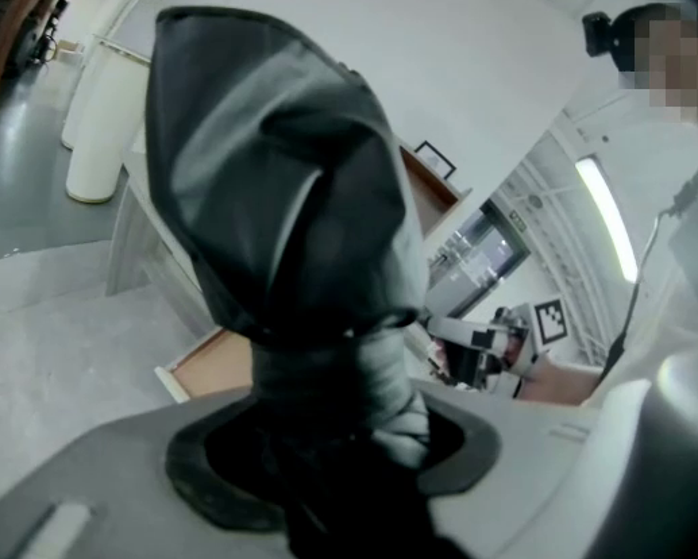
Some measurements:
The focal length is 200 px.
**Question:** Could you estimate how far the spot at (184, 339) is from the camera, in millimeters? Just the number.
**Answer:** 838

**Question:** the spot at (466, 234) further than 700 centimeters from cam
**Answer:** no

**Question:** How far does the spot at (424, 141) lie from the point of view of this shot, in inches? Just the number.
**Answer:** 25.6

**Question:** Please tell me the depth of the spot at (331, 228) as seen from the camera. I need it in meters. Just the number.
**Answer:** 0.068

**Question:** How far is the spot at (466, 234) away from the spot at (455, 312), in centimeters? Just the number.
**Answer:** 140.2

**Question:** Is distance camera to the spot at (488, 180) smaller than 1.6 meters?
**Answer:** yes

